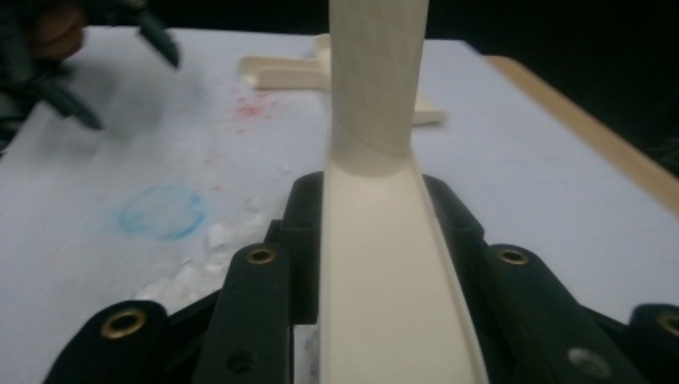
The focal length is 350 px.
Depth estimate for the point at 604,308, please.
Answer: 20.8 cm
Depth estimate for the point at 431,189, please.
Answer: 9.8 cm
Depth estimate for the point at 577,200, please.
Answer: 28.0 cm
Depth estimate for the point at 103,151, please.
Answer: 24.6 cm
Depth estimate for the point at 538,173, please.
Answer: 30.1 cm
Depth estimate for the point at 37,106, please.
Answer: 27.3 cm
